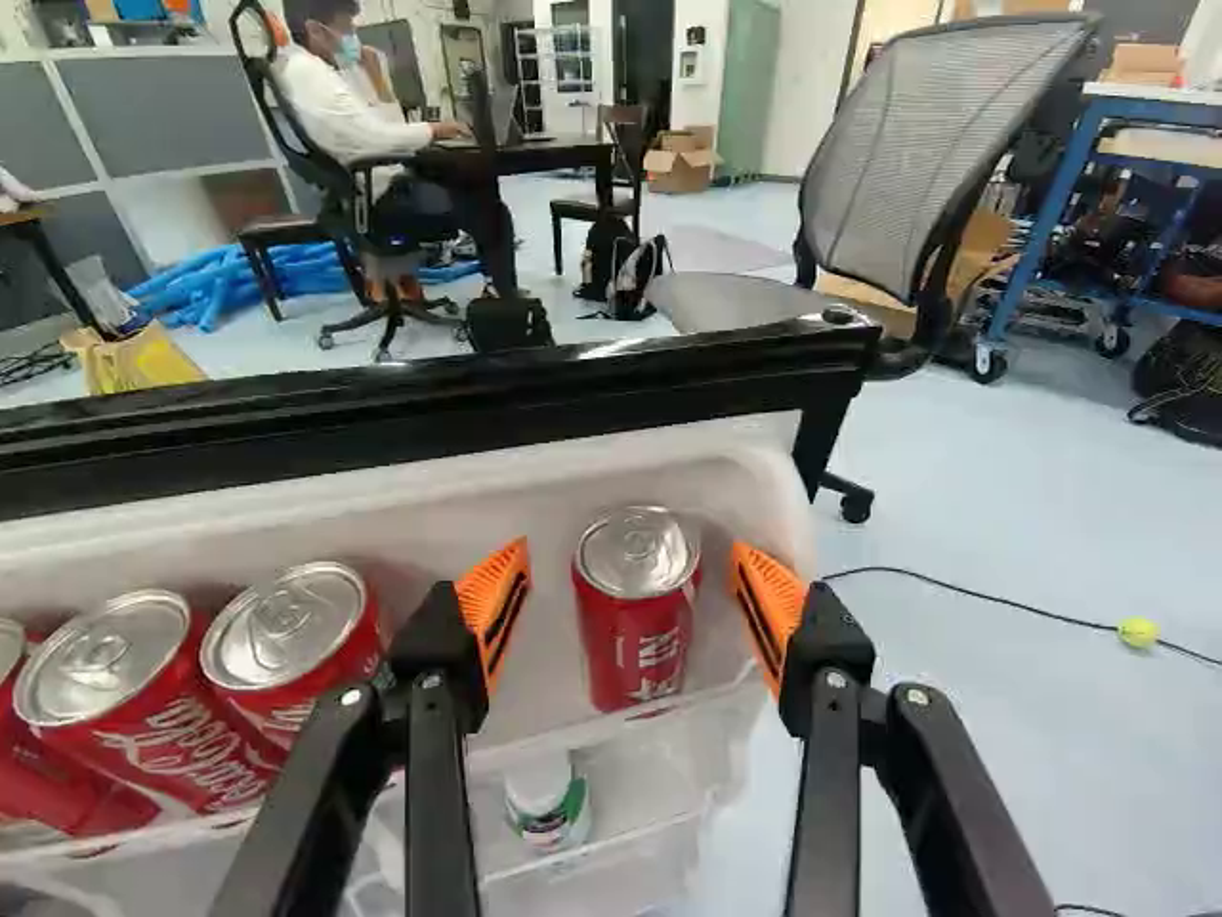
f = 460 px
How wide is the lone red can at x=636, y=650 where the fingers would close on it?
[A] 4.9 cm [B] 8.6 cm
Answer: [A]
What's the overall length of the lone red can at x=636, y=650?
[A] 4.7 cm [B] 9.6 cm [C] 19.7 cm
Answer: [B]
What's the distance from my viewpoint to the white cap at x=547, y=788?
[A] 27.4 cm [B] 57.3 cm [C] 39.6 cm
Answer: [A]
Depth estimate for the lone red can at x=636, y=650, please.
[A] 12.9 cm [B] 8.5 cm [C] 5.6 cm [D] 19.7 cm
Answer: [D]
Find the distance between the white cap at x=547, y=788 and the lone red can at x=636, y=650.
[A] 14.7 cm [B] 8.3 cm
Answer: [A]
